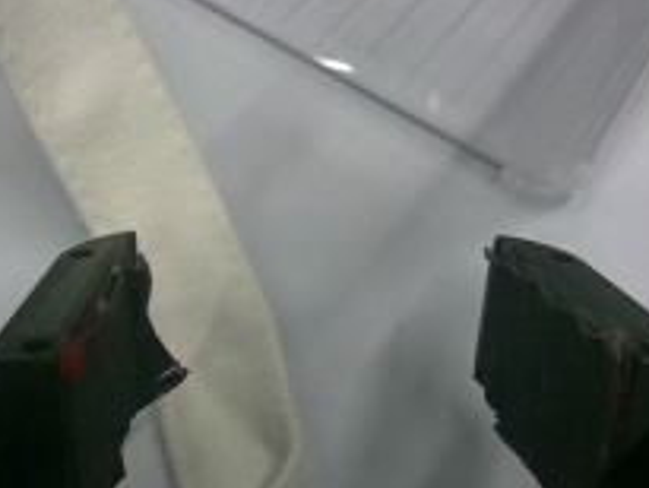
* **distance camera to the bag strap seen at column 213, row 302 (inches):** 4.6
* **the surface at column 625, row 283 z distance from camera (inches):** 5.0
